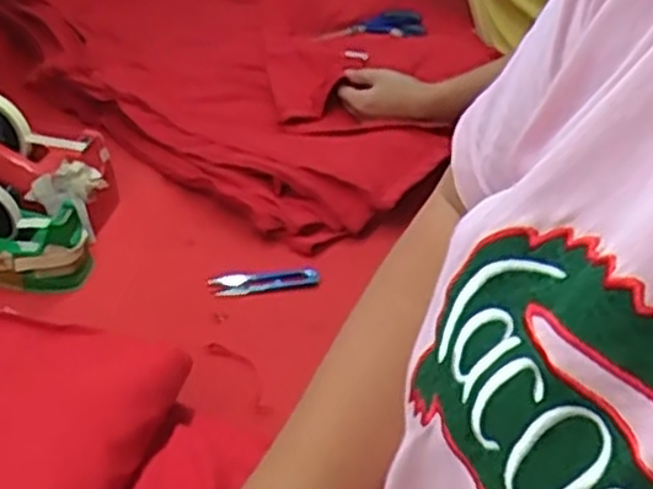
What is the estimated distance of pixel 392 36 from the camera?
3.843 ft

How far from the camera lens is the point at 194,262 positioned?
83.1 cm

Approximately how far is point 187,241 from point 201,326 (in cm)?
12.6

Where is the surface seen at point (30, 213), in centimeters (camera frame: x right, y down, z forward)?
(-27.6, -3.0, 77.1)

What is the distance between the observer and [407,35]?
1176 millimetres

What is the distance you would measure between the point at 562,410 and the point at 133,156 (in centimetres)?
75.1

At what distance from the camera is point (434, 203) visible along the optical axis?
478mm

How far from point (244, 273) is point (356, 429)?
415mm

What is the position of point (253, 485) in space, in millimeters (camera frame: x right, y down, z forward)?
(-37, 122, 422)

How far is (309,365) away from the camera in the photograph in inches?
29.15

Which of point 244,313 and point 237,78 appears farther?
point 237,78

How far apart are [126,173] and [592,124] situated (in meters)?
0.722

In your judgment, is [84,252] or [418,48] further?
[418,48]

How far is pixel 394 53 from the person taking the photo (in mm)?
1122

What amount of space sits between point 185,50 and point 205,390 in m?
0.547

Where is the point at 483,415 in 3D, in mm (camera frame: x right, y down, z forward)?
(48, 53, 263)

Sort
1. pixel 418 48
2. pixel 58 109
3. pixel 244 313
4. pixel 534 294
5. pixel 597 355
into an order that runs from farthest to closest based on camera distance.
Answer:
pixel 418 48 > pixel 58 109 > pixel 244 313 > pixel 534 294 > pixel 597 355

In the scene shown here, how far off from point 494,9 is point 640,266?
0.933 metres

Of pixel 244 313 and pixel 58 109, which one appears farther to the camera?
pixel 58 109

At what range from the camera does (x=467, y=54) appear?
1201 mm

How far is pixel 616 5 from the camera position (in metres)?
0.280

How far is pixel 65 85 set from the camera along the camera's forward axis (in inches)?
40.05

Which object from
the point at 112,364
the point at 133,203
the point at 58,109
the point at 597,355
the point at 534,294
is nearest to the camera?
the point at 597,355
